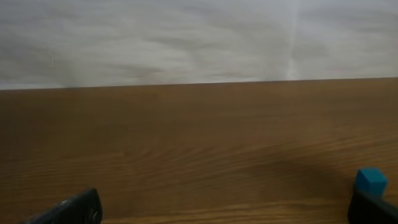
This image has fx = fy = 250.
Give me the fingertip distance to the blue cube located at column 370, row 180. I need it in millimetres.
296 mm.
